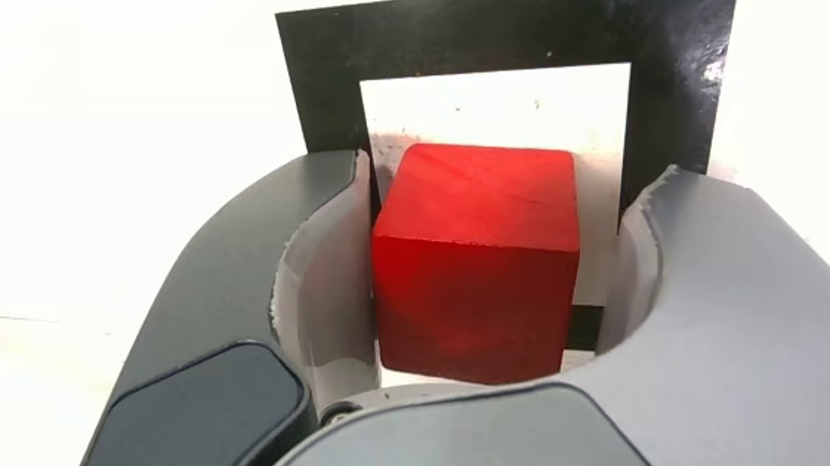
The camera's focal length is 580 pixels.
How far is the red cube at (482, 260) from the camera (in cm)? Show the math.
Actual size ≈ 3.9 cm
Opposite edges: (372, 244), (577, 274)
Apparent size = √((577 - 372)² + (274 - 244)²) = 207 px
Distance from the camera = focal length · actual size / apparent size = 580 · 3.9 / 207 = 10.9 cm
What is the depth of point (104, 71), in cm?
15.9
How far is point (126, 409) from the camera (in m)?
0.07
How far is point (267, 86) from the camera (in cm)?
14.9
